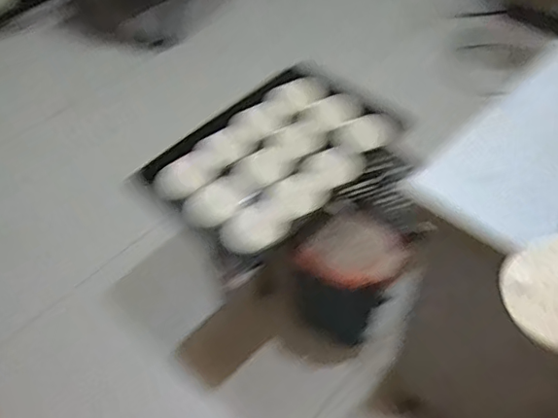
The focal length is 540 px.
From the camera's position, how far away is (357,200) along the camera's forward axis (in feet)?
4.58

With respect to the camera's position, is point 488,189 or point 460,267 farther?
point 460,267

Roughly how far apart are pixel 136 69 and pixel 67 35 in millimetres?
744

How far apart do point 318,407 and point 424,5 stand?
1.54 meters

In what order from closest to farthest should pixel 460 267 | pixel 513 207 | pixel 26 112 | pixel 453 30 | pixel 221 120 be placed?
pixel 513 207 < pixel 460 267 < pixel 221 120 < pixel 453 30 < pixel 26 112

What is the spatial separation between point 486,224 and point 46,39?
7.870ft

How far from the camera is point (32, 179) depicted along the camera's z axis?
254.3 centimetres

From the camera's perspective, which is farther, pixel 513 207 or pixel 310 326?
pixel 310 326

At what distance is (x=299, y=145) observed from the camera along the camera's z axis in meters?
1.30

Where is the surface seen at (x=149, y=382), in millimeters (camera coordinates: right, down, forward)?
(-318, 426, 1332)

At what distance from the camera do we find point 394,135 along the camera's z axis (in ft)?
4.28

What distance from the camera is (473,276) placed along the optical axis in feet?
3.74

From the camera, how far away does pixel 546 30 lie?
1800mm

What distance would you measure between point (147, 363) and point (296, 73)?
0.81m

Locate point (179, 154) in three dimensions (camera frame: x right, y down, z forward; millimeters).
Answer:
(-237, -131, 1293)

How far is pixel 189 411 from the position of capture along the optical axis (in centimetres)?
134.1

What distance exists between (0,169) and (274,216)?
5.714 ft

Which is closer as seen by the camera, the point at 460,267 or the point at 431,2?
the point at 460,267

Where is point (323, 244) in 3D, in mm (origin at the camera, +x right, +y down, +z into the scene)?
(99, 79, 1216)

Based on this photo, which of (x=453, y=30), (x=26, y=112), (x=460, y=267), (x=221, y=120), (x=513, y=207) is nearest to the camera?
(x=513, y=207)

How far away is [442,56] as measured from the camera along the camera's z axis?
6.855 ft

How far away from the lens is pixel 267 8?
91.08 inches

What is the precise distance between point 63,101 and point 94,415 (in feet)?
5.86
